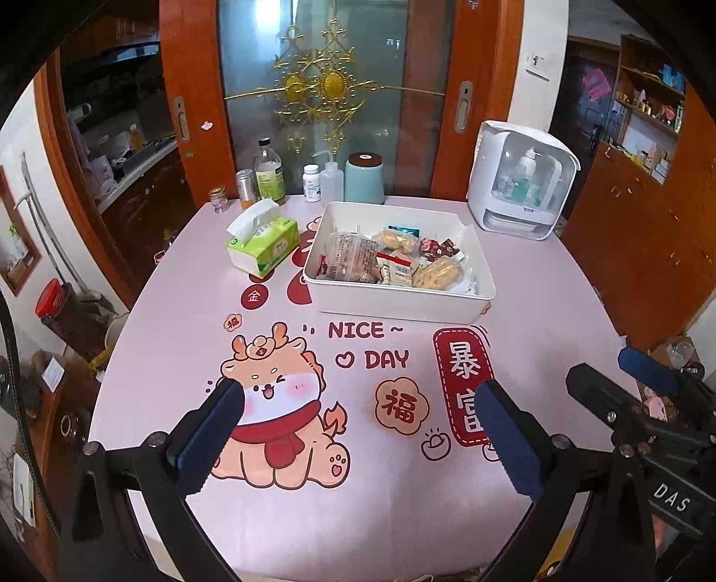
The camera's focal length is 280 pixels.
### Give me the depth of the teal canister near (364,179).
648 millimetres

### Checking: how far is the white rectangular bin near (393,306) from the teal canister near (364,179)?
378 millimetres

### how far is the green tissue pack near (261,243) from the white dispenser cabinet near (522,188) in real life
647 millimetres

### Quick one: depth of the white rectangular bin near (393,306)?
448 millimetres

